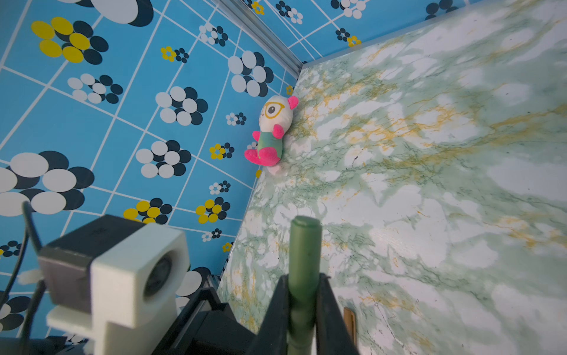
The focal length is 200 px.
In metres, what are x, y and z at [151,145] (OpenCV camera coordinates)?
(-0.378, -0.065, 0.501)

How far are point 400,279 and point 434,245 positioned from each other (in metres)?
0.061

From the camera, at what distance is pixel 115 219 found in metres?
0.102

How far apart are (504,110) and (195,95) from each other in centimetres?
62.8

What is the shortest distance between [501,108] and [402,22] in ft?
0.918

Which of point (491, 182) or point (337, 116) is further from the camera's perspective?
point (337, 116)

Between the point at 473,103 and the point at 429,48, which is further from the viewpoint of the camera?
the point at 429,48

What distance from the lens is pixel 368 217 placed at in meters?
0.322

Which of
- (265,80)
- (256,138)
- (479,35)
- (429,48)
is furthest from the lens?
(265,80)

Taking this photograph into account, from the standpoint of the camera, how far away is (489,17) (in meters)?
0.288

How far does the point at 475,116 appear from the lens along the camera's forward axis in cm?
26.1

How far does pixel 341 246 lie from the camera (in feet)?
1.119

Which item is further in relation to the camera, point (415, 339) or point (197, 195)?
point (197, 195)

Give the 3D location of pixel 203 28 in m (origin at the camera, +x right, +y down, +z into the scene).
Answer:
(-0.256, -0.360, 0.525)

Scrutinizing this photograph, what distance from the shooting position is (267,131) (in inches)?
21.32

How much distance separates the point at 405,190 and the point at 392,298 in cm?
14.1

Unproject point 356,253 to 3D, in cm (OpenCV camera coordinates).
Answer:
(9.2, 12.1, 31.8)

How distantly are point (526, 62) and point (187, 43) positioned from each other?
0.657m

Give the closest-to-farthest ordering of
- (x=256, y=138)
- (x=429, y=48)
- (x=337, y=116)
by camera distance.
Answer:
(x=429, y=48) < (x=337, y=116) < (x=256, y=138)

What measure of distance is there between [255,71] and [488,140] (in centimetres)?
59.9

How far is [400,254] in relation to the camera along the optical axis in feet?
0.896

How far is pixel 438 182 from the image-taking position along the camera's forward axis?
0.268 meters

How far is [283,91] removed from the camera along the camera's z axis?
70.5 cm
